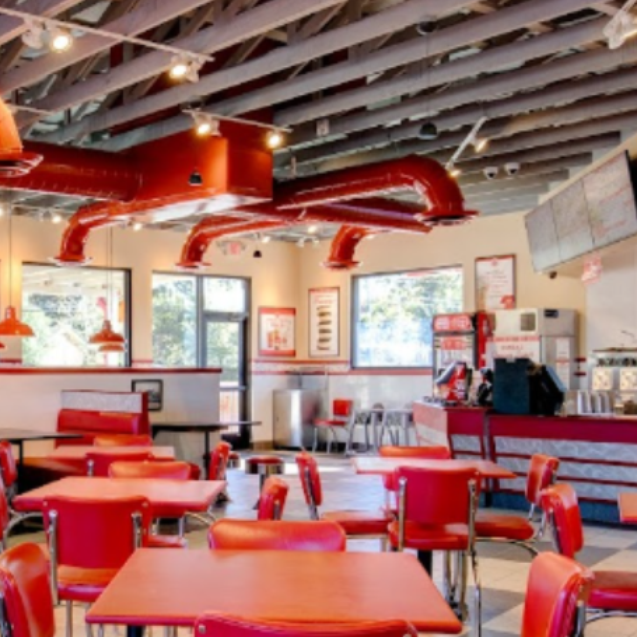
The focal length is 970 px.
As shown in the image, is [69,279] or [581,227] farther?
[69,279]

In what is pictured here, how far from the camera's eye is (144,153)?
955 cm

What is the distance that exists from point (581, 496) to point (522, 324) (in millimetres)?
4606

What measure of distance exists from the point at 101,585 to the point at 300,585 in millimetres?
1439

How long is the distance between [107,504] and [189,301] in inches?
469

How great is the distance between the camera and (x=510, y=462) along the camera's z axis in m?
9.07

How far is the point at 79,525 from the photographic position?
150 inches

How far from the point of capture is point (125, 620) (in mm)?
2087

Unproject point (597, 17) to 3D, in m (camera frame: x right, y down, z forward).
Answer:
(1.93, -2.07, 7.22)

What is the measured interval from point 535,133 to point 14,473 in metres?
6.74

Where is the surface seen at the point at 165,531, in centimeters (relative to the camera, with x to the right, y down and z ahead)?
(-136, 190, 848)

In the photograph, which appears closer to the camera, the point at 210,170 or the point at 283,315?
the point at 210,170

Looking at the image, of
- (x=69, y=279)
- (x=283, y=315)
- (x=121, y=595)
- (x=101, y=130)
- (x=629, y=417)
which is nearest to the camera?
(x=121, y=595)

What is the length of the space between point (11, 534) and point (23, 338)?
5.79 metres

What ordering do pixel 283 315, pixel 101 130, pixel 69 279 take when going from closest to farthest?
pixel 101 130 → pixel 69 279 → pixel 283 315

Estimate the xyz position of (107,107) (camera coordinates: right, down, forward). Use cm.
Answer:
(-205, -203, 959)

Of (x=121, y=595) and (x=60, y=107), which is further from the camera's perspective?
(x=60, y=107)

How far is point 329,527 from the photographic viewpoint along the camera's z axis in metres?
3.24

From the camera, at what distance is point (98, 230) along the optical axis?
14.0 m

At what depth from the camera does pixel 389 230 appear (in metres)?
12.6

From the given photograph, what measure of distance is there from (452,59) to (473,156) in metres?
2.86

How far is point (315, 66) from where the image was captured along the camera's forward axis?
843 centimetres

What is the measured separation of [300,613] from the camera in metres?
2.21
